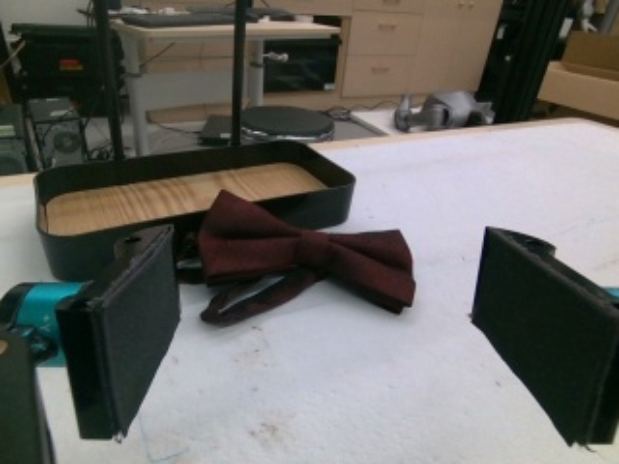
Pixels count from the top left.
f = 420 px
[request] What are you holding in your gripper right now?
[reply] Nothing; the gripper is open and empty.
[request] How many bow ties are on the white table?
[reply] There is one bow tie.
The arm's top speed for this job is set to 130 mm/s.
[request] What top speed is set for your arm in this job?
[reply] 130 mm/s
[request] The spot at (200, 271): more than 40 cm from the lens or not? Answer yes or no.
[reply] No
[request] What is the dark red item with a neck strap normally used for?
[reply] Wearing around the neck with formal clothes
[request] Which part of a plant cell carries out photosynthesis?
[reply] The chloroplast
